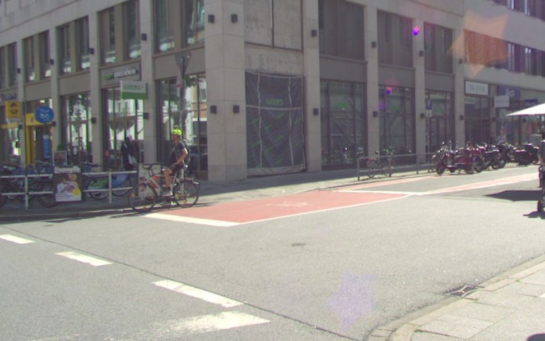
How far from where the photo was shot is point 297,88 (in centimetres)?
2365

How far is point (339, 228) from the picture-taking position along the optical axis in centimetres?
1008

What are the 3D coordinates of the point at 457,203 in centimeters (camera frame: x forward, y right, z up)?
(1279, 438, -77)

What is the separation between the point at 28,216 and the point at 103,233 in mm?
4585

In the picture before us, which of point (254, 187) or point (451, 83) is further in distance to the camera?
point (451, 83)

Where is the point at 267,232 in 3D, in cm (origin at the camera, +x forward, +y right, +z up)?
(999, -6, -105)

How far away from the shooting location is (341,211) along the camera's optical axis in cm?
1234

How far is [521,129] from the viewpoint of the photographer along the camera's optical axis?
39324 mm

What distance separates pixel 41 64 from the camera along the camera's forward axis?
1343 inches

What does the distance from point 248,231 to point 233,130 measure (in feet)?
37.2

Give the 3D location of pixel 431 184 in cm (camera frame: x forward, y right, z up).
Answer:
(1788, 522, -46)

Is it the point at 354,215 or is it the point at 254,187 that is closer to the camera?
the point at 354,215

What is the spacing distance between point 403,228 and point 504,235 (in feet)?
5.90

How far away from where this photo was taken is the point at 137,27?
25.8 m

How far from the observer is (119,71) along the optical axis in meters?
26.7

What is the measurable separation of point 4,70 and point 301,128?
23.4 meters

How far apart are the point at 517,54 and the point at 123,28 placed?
27844mm

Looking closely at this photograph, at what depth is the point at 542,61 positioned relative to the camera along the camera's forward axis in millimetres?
42118

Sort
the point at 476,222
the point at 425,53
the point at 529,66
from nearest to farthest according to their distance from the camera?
1. the point at 476,222
2. the point at 425,53
3. the point at 529,66

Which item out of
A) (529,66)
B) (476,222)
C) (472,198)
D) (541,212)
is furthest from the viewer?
(529,66)

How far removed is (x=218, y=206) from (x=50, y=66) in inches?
851

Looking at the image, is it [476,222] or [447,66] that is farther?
[447,66]

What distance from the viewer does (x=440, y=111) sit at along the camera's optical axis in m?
31.1
